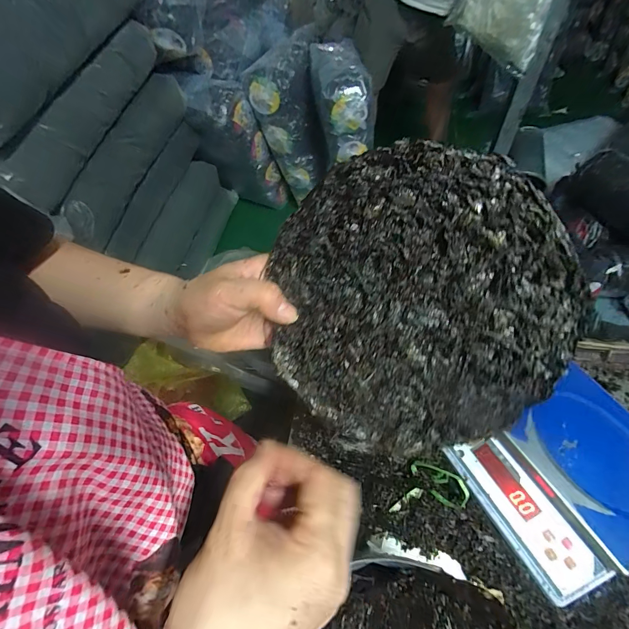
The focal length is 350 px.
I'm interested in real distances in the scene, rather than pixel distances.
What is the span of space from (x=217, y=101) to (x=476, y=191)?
1.49 metres

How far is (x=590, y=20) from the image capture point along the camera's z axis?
195.5cm

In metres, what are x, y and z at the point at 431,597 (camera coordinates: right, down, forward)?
(0.080, 0.195, 0.239)

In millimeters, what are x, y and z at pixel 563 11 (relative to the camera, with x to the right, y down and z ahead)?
(641, -780, 894)

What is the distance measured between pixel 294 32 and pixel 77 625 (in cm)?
186.8

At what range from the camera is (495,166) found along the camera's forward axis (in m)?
0.21

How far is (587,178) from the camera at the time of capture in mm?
1341

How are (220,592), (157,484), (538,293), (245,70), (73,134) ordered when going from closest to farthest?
1. (220,592)
2. (538,293)
3. (157,484)
4. (73,134)
5. (245,70)

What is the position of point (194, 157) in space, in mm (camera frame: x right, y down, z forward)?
(-592, -773, 1708)

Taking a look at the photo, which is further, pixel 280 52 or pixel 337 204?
pixel 280 52

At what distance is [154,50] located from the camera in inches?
48.64

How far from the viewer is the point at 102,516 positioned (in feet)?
0.72

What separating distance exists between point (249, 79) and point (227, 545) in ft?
5.34

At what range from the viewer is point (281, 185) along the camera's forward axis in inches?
76.18

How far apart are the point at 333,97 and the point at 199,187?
2.644 feet

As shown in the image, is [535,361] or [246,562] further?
[535,361]

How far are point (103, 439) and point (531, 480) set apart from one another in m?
0.65

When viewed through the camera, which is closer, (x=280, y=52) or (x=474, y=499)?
(x=474, y=499)

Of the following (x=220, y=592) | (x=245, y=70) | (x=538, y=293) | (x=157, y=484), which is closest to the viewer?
(x=220, y=592)

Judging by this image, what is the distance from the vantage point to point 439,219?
0.722ft

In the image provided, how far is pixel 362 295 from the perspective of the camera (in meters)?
0.25

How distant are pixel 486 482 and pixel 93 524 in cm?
61.2

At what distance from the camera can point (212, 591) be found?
168 mm
